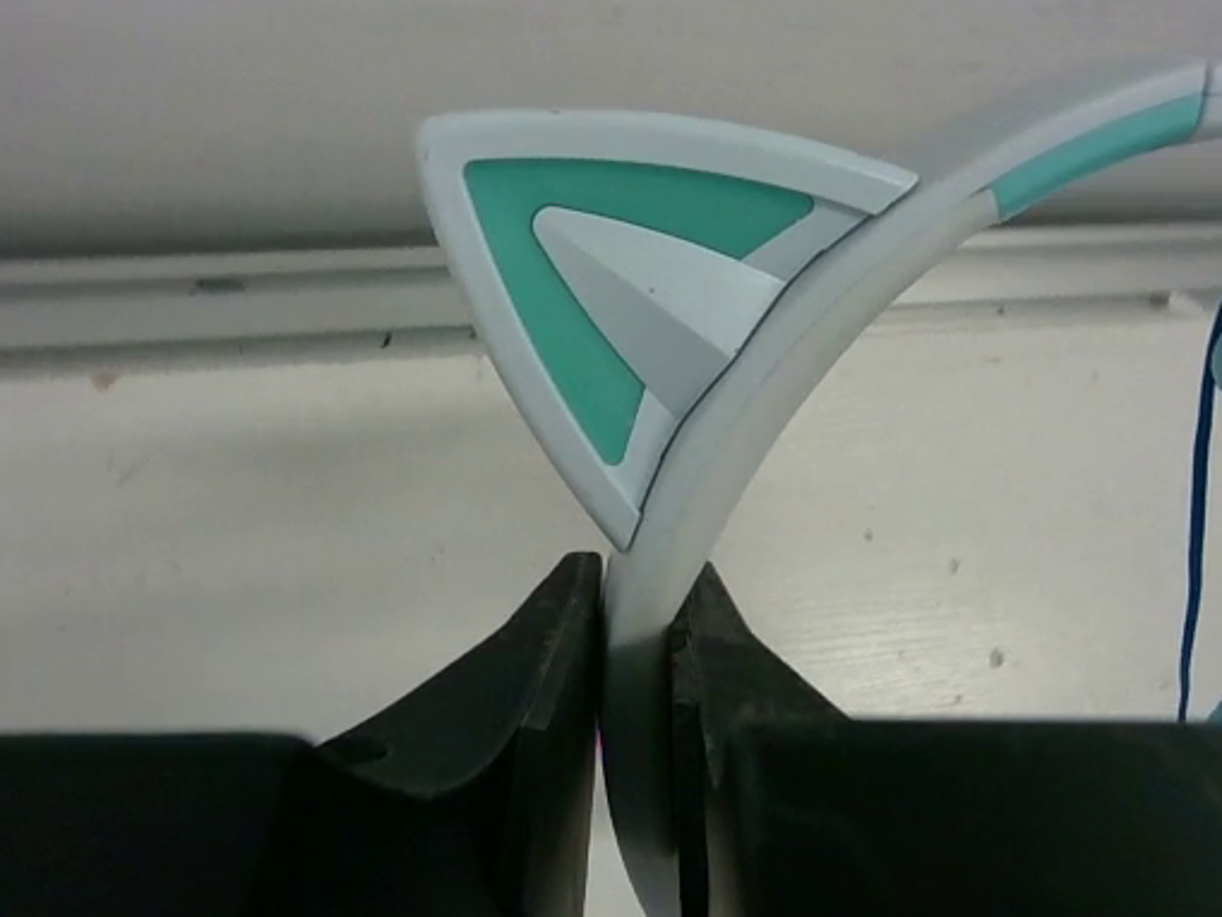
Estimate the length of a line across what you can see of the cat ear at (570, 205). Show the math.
Physical span ≈ 3.9 cm
Endpoints: (458, 116), (742, 341)
Span in pixels = sqrt((742 - 458)^2 + (341 - 116)^2) = 362 px
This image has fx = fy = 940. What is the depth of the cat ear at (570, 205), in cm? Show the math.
Depth = focal length * physical span / span in pixels = 940 * 3.9 / 362 = 10.1 cm
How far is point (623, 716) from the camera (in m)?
0.117
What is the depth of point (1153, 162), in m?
0.485
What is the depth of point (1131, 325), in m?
0.489
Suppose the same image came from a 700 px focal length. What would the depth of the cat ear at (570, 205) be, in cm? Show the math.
Depth = focal length * physical span / span in pixels = 700 * 3.9 / 362 = 7.5 cm
